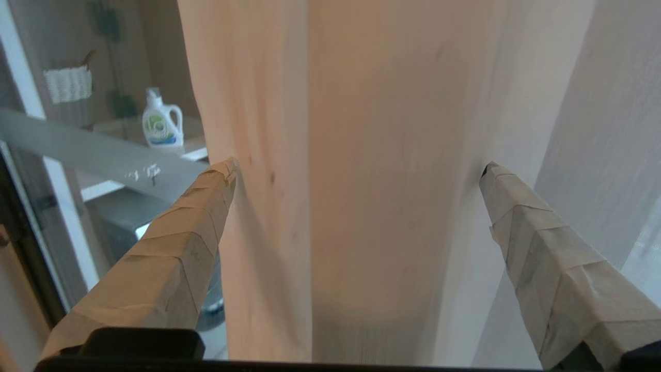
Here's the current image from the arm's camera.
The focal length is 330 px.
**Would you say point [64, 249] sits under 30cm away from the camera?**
no

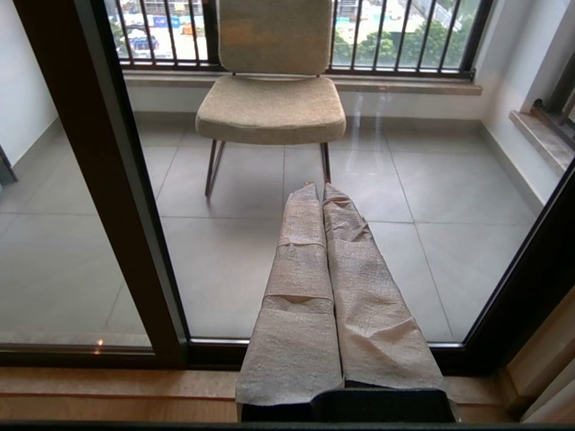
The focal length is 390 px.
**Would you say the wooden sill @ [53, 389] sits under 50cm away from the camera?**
no

